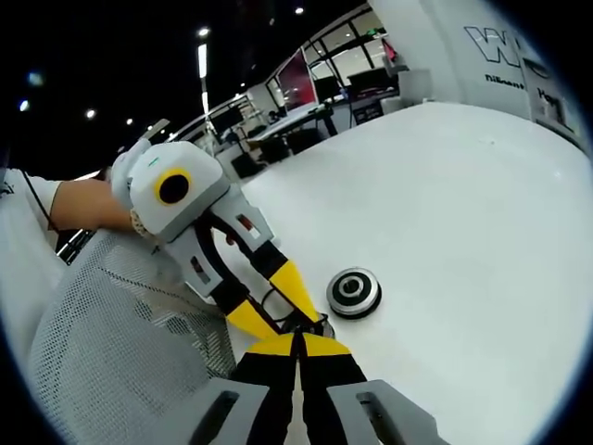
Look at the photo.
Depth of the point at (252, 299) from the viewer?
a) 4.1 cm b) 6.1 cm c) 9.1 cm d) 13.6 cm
d
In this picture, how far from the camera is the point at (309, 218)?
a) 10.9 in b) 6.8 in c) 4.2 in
a
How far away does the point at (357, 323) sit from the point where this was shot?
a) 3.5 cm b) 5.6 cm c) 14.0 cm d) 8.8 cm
c
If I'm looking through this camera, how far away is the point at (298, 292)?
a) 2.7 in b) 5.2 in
b
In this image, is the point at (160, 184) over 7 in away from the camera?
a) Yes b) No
b
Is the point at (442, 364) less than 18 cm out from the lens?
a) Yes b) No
a
